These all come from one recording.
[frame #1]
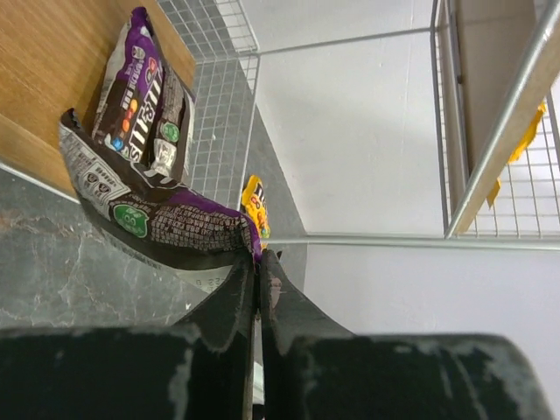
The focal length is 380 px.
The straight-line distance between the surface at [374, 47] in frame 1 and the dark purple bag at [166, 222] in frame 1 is 19.4 inches.
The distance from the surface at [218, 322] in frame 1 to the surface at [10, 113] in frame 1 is 7.4 inches.
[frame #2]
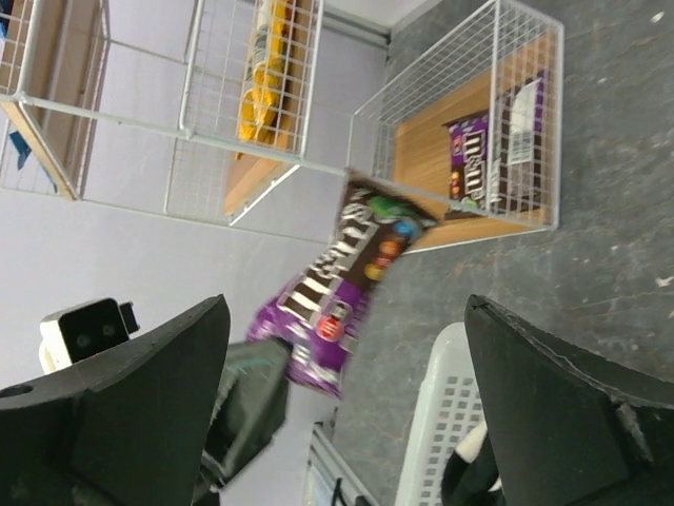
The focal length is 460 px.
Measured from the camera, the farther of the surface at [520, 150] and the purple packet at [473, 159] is the purple packet at [473, 159].
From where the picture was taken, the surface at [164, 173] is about 28.1 inches away.
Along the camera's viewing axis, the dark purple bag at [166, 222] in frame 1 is 5.4 inches out.
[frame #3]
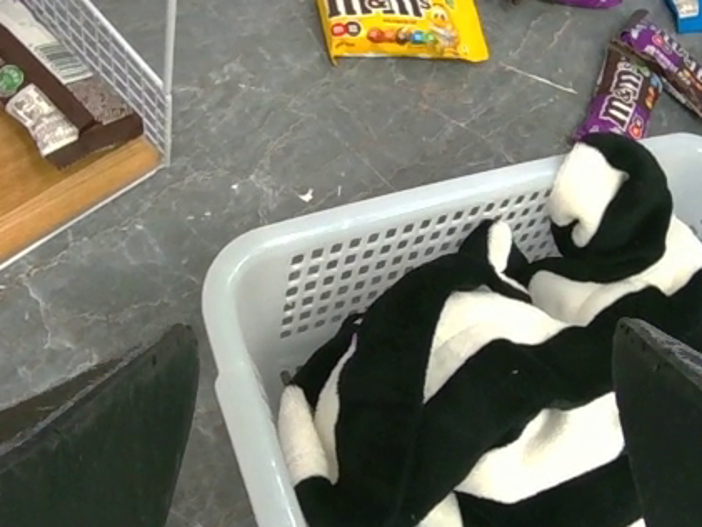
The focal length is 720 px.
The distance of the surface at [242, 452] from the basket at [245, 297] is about 2.9 inches.
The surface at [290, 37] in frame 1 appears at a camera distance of 21.0 inches.
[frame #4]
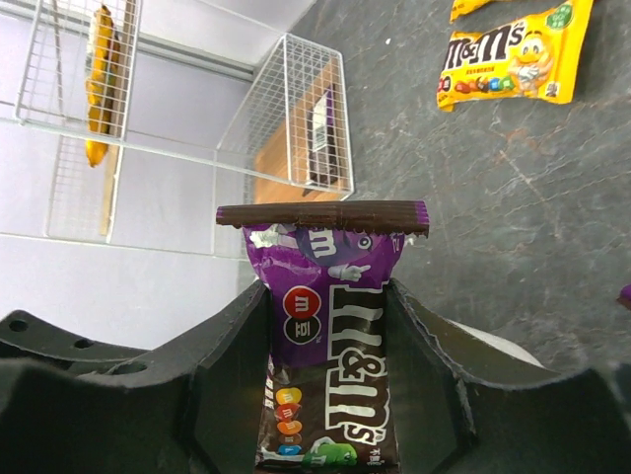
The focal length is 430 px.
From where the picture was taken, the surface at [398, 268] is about 15.9 inches away.
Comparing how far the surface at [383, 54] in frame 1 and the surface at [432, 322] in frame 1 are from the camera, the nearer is the surface at [383, 54] in frame 1.
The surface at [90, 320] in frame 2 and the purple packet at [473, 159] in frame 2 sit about 14.8 inches from each other.
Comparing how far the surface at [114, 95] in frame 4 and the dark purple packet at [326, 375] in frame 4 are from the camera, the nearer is the dark purple packet at [326, 375] in frame 4.
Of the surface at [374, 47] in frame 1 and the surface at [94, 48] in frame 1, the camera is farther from the surface at [374, 47] in frame 1.
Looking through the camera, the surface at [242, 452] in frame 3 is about 11.8 inches away.
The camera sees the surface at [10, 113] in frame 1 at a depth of 7.6 inches.
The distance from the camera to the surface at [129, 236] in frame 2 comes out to 27.6 inches.
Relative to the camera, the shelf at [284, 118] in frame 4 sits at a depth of 26.7 inches.
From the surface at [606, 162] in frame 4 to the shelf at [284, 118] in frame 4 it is 20.0 inches.
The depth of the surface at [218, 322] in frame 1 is 3.1 inches.
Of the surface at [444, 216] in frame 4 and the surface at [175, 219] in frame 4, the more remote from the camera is the surface at [175, 219] in frame 4.
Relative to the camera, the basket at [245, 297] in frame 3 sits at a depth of 13.3 inches.
